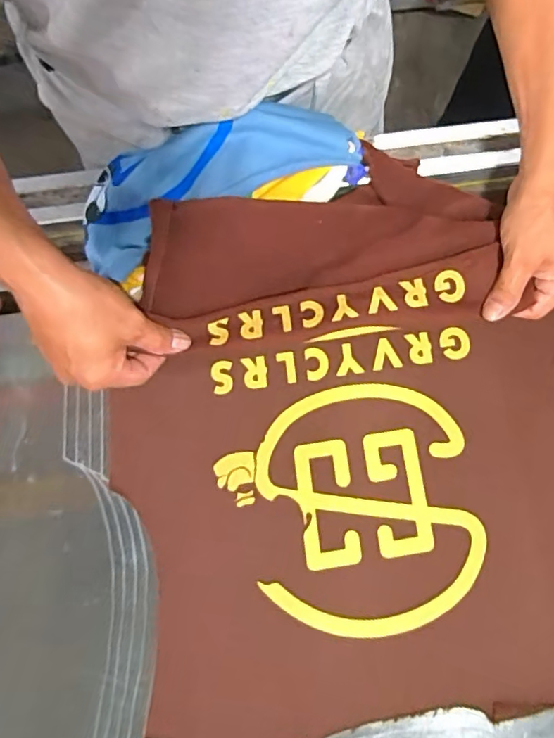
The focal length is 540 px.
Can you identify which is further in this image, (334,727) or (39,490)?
(39,490)

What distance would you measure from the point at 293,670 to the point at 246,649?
3.6 cm

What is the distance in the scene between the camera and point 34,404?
0.491m

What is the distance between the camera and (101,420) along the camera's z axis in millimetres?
479

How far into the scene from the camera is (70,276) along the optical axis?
0.381 meters

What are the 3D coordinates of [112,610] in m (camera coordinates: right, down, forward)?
(-0.115, 0.173, 0.443)

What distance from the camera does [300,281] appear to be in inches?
18.24

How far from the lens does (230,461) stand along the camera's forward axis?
45.7 centimetres

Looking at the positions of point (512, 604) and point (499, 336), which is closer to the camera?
point (512, 604)

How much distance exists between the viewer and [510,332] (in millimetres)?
449

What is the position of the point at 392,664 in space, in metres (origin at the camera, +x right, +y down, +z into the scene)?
(0.087, 0.210, 0.411)

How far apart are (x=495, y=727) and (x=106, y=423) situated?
0.367 metres

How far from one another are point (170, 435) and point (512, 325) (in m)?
0.304

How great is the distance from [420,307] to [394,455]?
12.5 centimetres

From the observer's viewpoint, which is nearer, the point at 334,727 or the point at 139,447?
the point at 334,727

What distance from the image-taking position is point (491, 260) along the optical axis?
1.432 ft

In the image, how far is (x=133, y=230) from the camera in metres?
0.484

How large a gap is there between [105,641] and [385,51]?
1.734 feet

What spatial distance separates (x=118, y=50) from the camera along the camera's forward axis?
348mm

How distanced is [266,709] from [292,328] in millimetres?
273

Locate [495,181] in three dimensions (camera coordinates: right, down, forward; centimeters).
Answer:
(21.0, -18.0, 47.9)
